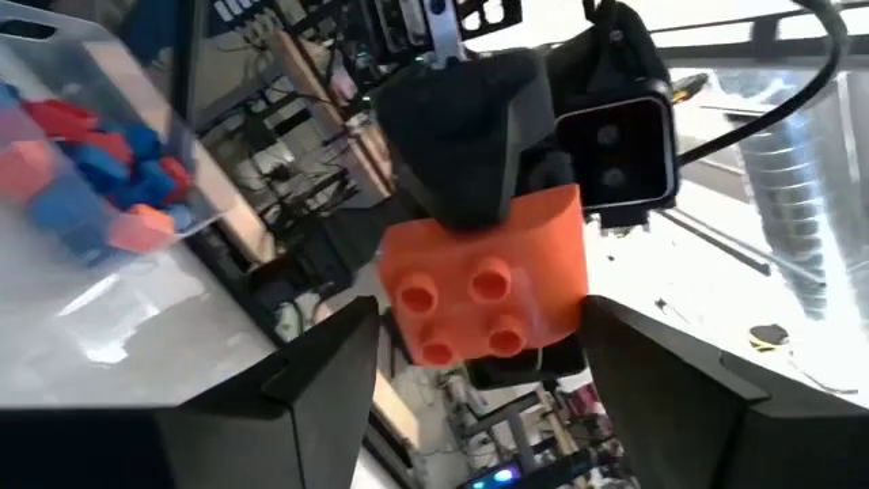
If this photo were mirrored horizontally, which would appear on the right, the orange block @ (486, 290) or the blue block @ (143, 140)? The blue block.
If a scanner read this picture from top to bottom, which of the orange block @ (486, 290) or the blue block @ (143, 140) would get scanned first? The blue block.
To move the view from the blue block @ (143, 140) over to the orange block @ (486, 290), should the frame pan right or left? Right.
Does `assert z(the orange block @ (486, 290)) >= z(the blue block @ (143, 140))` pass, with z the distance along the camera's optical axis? No.
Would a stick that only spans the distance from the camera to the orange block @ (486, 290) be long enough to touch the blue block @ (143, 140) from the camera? No.
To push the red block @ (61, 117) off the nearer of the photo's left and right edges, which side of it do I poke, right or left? Right.
